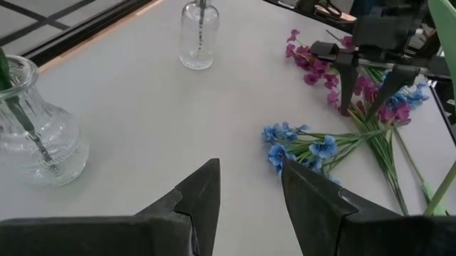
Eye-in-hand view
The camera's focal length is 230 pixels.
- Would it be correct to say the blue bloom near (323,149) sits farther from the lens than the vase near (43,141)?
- yes
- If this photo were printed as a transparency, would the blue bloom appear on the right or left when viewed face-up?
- right
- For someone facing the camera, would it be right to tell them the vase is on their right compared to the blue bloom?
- yes
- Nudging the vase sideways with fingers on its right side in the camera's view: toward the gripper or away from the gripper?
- away from the gripper
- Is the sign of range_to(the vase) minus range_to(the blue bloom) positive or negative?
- negative
